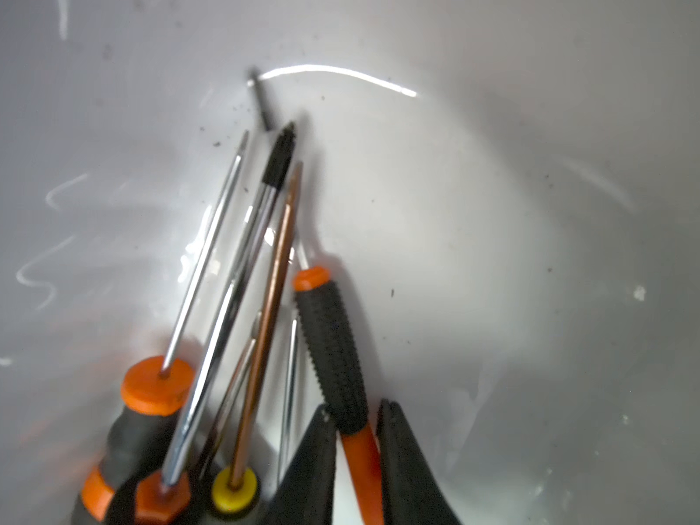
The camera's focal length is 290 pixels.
Can you tell how far the orange-and-black screwdriver at [333, 345] is from the camera? Round it.
It's roughly 3 inches from the lens.
What distance separates the storage box at [524, 181] from the camera? Round it.
Its depth is about 3 inches.
How far away does the spot at pixel [121, 94] sit from the point where this was shot? Round it.
About 3 inches from the camera.
Compute the depth of the spot at pixel [229, 391] in camera coordinates. Round it.
Estimated at 4 inches.
Which is closer to the camera if you compare the spot at pixel [200, 493] and the spot at pixel [379, 34]?
The spot at pixel [379, 34] is closer.
In this picture, how far from the camera is the spot at pixel [81, 279]? Round it.
Roughly 3 inches from the viewpoint.
Guess how far the spot at pixel [119, 211] is from the lens. Round it.
It's 3 inches away.
From where this photo was taken, how far away is the spot at pixel [424, 467]? Round it.
About 3 inches.
